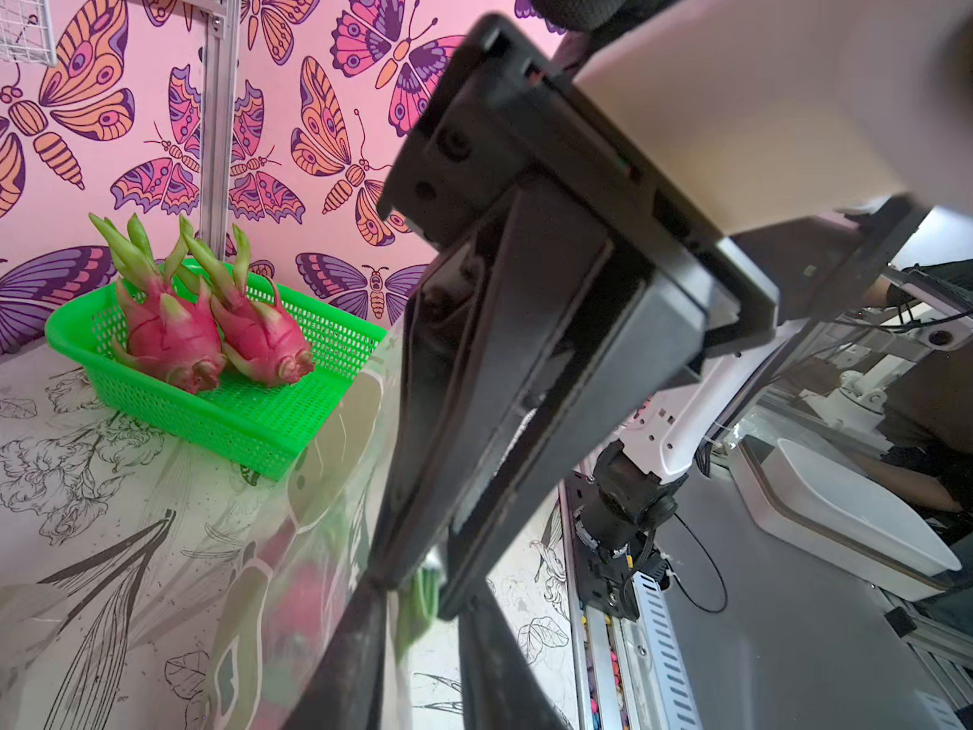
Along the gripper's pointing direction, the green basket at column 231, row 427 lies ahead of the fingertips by 26.3 centimeters.
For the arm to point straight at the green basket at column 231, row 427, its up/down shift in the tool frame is 14.7 centimeters down.
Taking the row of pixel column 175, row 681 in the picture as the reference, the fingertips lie above it.
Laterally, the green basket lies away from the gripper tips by 18.7 centimeters to the left.
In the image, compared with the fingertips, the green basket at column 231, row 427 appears higher.
